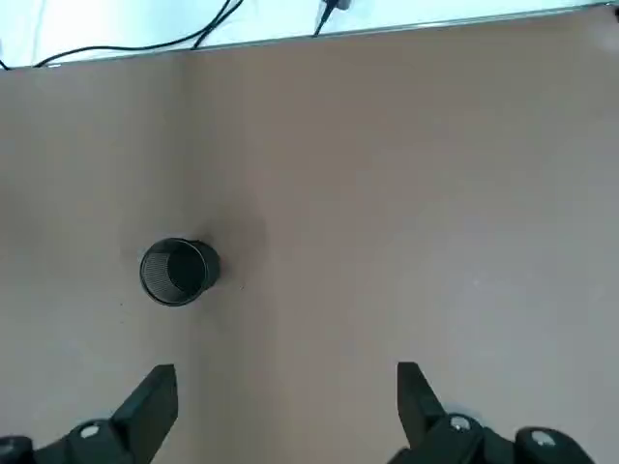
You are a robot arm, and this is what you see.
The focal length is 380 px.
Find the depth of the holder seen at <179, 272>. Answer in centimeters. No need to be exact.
58 centimeters
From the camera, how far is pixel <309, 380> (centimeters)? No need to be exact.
58 centimeters
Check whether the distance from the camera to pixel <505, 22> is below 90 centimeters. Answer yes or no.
Yes
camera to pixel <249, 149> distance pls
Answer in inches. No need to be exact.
23 inches
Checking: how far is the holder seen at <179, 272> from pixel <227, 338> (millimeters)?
128 millimeters
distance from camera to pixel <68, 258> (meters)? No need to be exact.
0.58 meters
